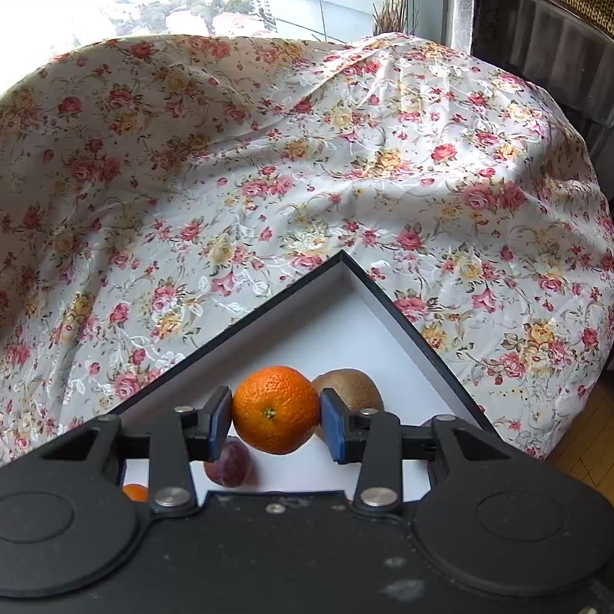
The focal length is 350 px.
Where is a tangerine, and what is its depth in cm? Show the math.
Position in the image: (274, 405)
Endpoints: (244, 440), (306, 379)
Size in pixels = √((306 - 244)² + (440 - 379)²) = 87 px
Physical size ≈ 3.4 cm
Distance = focal length × physical size / size in pixels = 350 × 3.4 / 87 = 13.7 cm
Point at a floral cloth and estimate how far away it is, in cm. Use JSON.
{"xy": [146, 188], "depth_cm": 37.5}
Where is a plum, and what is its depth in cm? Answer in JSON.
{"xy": [230, 472], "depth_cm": 22.9}
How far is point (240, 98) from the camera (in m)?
0.380
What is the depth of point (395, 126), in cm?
33.8
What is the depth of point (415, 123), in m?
0.322
